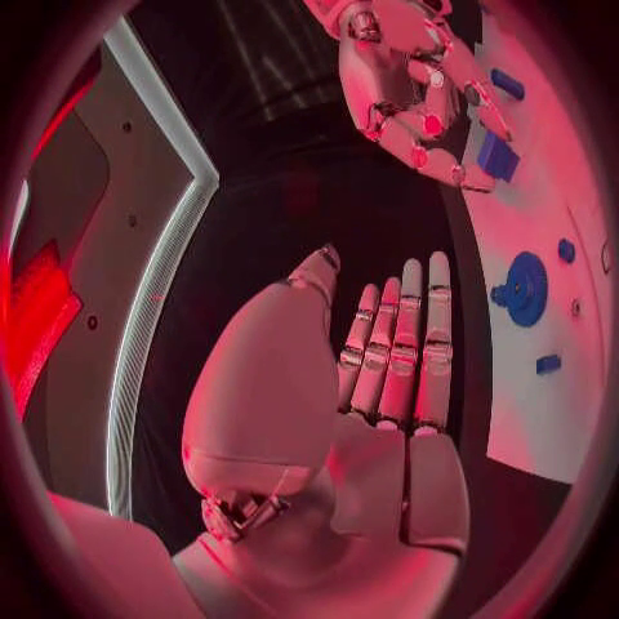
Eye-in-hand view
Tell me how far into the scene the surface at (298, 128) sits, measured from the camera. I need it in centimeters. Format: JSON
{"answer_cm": 103.6}

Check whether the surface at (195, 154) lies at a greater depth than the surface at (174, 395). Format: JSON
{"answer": true}

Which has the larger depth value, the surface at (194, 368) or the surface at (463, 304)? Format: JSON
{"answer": "surface at (194, 368)"}

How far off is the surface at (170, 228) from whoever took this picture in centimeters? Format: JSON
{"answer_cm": 95.9}

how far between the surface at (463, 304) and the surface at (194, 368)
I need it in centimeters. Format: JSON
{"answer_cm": 97.9}

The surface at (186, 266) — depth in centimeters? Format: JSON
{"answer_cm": 99.4}

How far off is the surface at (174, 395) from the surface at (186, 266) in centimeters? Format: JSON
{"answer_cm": 68.7}

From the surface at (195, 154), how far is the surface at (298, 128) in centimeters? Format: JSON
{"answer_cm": 82.2}

